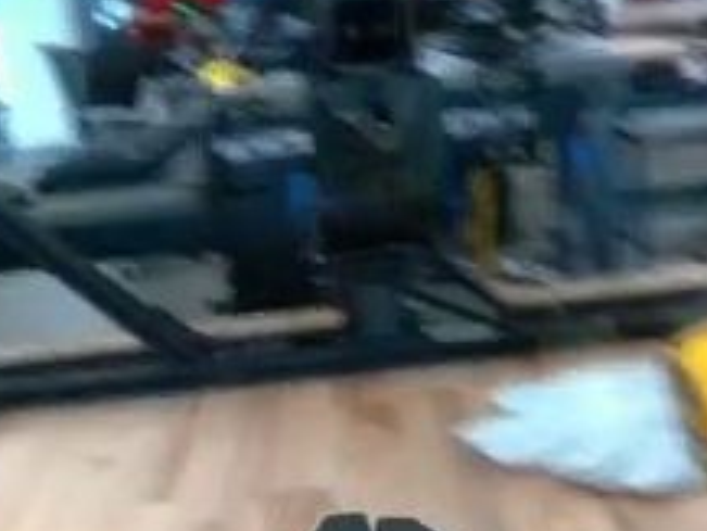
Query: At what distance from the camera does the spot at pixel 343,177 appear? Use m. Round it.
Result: 0.58
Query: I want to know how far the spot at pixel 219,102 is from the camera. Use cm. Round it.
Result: 60
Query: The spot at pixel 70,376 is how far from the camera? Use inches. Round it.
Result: 31
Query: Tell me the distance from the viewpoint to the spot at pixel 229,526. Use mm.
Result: 542
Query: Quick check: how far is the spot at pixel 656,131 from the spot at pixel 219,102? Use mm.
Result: 2608
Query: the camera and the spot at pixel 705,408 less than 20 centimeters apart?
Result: No.
